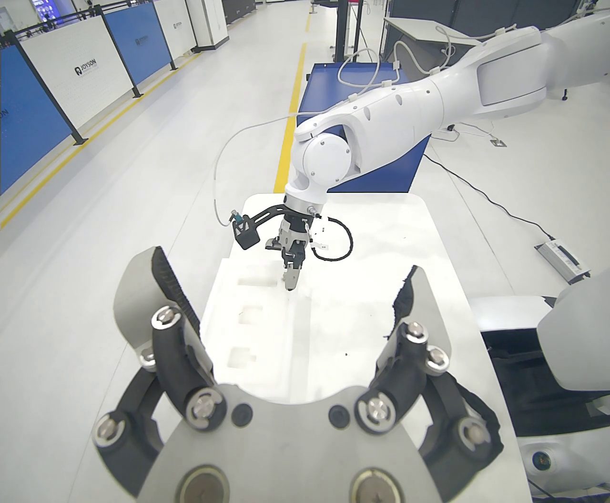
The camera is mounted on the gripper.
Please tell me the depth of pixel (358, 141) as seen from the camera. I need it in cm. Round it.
about 35 cm
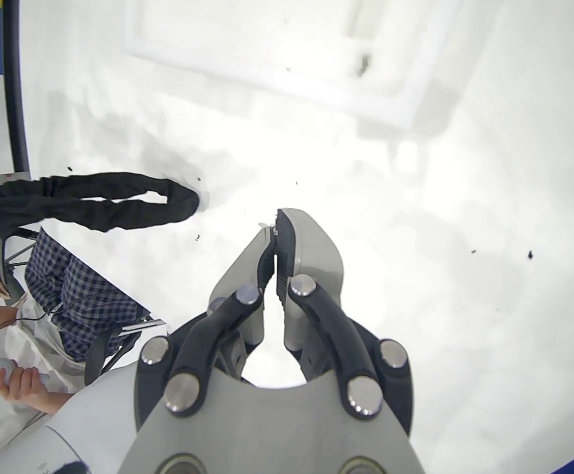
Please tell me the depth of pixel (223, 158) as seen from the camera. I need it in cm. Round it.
about 28 cm
